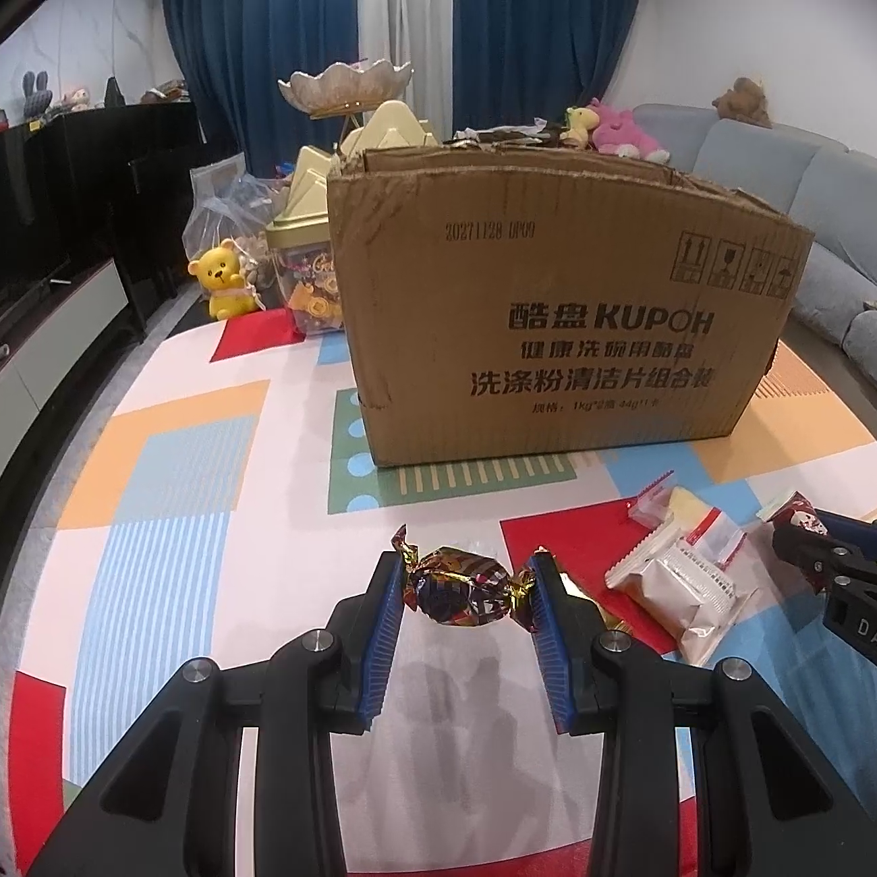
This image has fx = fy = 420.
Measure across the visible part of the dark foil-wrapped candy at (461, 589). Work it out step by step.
Actual span ≈ 2.1 cm
Edge pixels: (449, 625), (474, 553)
Span in the image = √((474 − 449)² + (625 − 553)²) = 76 px
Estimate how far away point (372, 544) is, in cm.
19.3
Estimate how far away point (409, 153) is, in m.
0.215
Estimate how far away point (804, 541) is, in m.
0.141
